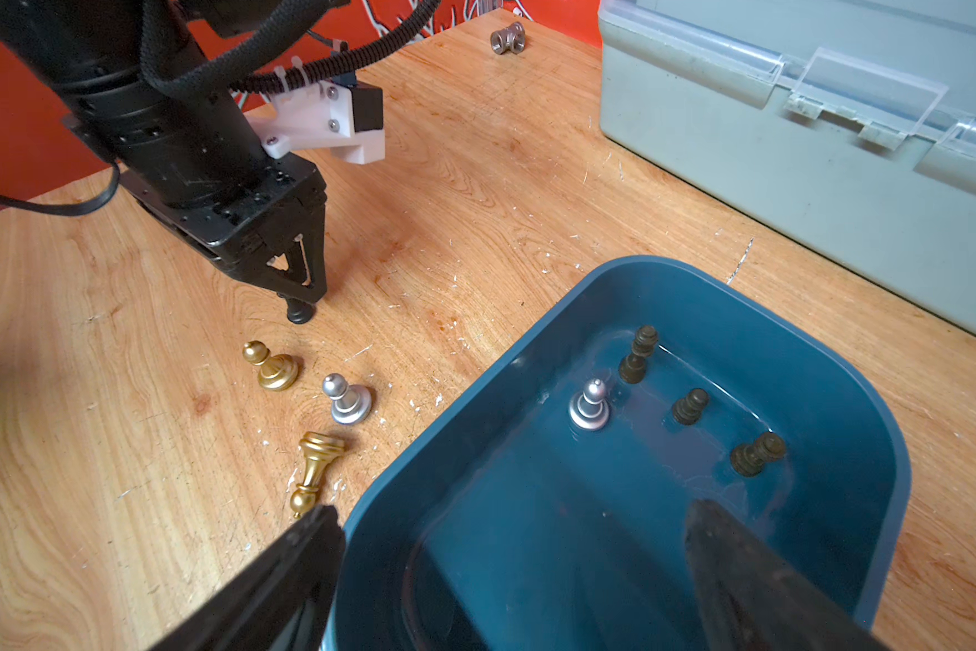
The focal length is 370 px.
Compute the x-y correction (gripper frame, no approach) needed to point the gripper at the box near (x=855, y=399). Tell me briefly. Shift 6.6 inches to the right and 1.2 inches down.
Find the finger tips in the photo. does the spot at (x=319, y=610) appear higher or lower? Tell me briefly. The spot at (x=319, y=610) is lower in the photo.
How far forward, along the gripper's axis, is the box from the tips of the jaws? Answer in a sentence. The box lies ahead of the gripper tips, along the gripper axis, by 3.3 inches.
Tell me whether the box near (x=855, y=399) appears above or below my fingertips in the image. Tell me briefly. In the image, the box near (x=855, y=399) is above the fingertips.
